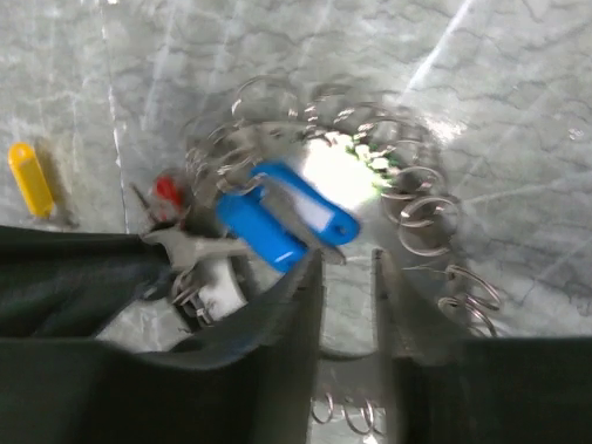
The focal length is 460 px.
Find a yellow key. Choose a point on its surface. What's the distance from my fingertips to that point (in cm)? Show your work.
Where the fingertips would meet: at (346, 260), depth ≈ 14.9 cm
Yellow key: at (21, 157), depth ≈ 27.6 cm
Ahead = object depth − fingertip depth = 27.6 − 14.9 = 12.7 cm
Right of the fingertips ≈ -20.1 cm
Down from the fingertips ≈ -4.6 cm
Distance = √(ahead² + right² + down²) = √(12.7² + (-20.1)² + (-4.6)²) = 24.2 cm
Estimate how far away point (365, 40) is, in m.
0.15
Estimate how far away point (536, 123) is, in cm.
13.9
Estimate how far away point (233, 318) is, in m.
0.09
